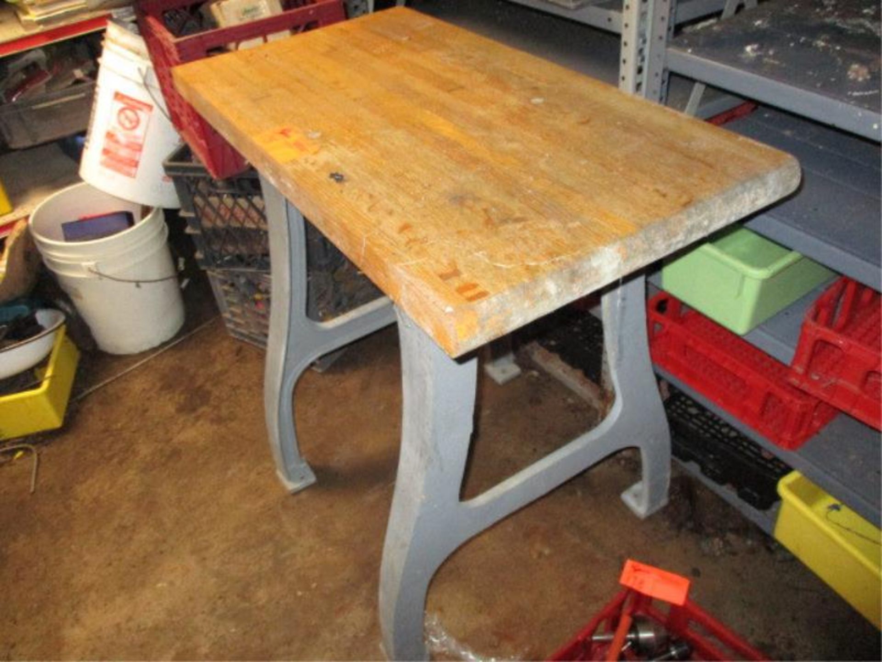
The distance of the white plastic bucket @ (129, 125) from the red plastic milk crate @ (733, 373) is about 4.3 feet.
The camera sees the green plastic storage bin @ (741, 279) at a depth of 5.1 feet.
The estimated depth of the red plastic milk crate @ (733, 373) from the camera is 5.6 feet.
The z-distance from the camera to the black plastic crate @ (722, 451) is 6.0 feet.
